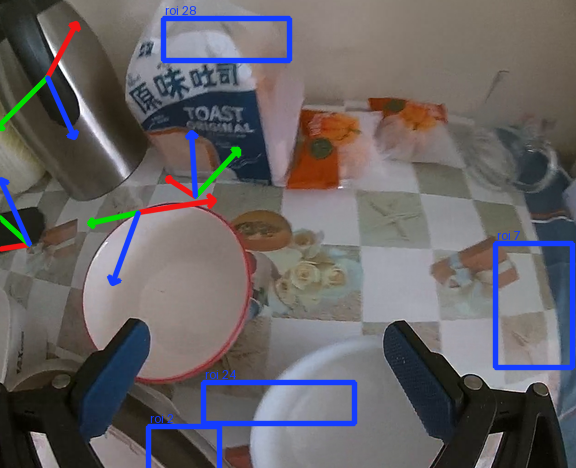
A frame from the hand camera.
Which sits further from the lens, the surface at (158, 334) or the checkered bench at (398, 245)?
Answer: the checkered bench at (398, 245)
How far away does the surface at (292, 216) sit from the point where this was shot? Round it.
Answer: about 24 centimetres
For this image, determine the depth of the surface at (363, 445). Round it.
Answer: about 14 centimetres
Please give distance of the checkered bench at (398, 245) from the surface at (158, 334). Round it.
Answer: about 21 centimetres
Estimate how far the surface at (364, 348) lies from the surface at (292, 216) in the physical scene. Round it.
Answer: about 13 centimetres
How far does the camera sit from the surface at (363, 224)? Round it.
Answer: about 24 centimetres
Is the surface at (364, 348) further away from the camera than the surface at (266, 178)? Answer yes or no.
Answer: no
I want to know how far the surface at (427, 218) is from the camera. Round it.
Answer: about 24 centimetres
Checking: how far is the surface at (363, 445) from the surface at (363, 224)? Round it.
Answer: about 17 centimetres
